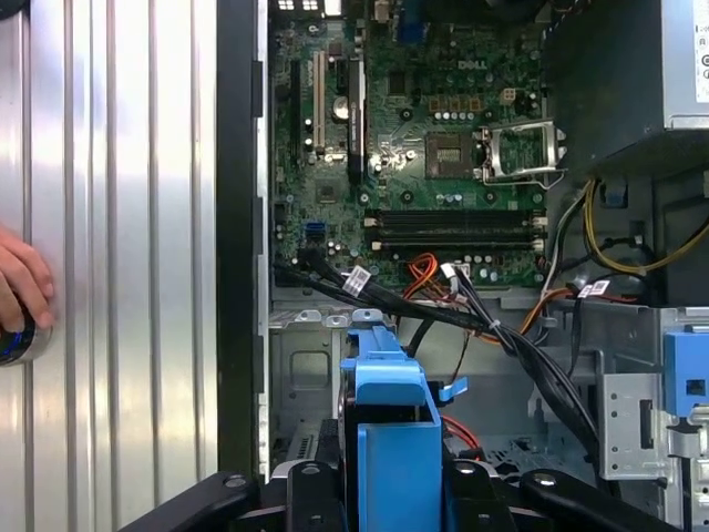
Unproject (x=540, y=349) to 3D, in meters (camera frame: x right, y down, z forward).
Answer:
(0.141, 0.059, 0.328)

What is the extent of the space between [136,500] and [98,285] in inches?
8.04

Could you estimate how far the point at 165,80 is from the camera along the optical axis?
0.41 m

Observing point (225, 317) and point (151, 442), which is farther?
point (151, 442)

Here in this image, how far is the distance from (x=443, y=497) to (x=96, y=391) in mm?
401

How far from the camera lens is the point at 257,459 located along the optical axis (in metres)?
0.24

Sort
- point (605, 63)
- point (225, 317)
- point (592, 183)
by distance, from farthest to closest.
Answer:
point (592, 183) → point (605, 63) → point (225, 317)

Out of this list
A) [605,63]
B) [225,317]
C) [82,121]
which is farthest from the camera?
[82,121]

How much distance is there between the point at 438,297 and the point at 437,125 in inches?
6.39

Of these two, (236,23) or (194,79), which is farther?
(194,79)

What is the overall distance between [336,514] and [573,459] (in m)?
0.34

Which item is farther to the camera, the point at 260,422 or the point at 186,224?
the point at 186,224

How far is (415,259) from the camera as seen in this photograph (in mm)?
358

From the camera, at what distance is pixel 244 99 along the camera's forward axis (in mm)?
237

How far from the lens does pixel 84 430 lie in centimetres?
40.7

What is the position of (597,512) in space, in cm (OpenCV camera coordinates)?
(5.4, 5.3, 9.6)

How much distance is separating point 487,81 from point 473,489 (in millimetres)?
383

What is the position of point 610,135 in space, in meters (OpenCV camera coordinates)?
(0.184, -0.096, 0.309)

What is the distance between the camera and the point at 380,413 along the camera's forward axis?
0.12 m

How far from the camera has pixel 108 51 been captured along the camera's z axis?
1.355 feet

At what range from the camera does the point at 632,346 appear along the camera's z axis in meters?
0.28

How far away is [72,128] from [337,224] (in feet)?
0.88

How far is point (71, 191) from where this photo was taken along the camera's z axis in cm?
41.0
